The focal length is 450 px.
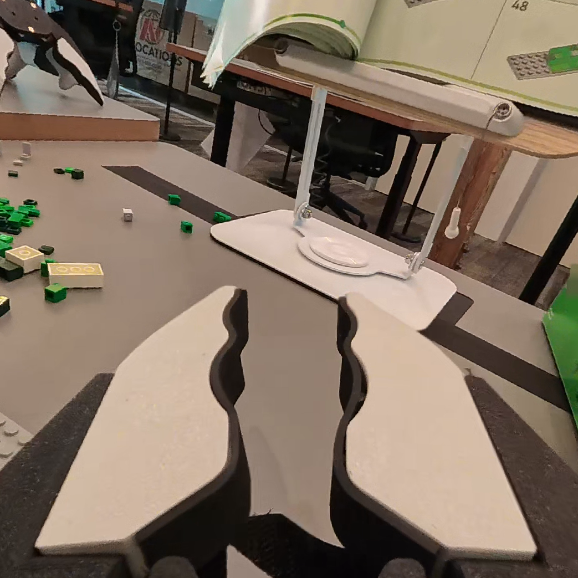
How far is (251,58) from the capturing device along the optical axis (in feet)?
1.387

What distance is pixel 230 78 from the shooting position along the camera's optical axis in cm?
210.2

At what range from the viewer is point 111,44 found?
3.255 m

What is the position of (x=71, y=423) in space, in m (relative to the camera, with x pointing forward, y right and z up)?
(0.080, -0.040, -0.025)

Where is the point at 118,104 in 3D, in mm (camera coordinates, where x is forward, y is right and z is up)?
(734, -270, 283)

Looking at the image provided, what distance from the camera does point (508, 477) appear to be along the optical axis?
0.227 feet

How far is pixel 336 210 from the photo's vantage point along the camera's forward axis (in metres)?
2.780

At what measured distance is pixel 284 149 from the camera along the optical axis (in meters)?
4.328

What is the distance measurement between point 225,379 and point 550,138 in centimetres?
32.4

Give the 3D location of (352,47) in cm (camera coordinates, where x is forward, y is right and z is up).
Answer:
(35.2, 4.7, 17.7)

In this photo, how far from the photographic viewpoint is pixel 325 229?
0.526 m

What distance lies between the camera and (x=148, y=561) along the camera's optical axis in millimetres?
59

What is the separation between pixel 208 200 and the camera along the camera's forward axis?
0.529 meters
